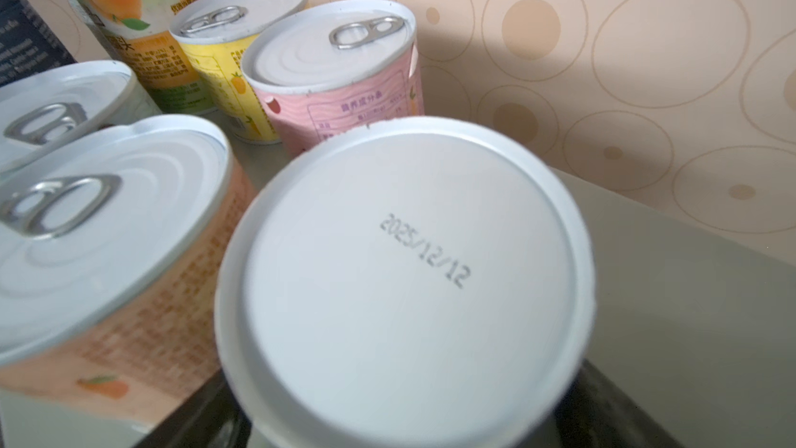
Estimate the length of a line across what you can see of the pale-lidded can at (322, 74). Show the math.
Physical span ≈ 6.3 cm
Edges: (257, 96), (415, 45)
Span in pixels = √((415 − 257)² + (96 − 45)²) = 166 px
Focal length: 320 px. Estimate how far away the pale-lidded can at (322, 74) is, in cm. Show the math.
Distance from the camera = focal length × physical span / span in pixels = 320 × 6.3 / 166 = 12.1 cm
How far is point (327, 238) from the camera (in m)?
0.073
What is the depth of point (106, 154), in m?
0.101
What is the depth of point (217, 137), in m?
0.100
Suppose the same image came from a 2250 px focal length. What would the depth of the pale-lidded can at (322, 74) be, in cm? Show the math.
Distance from the camera = focal length × physical span / span in pixels = 2250 × 6.3 / 166 = 85.4 cm
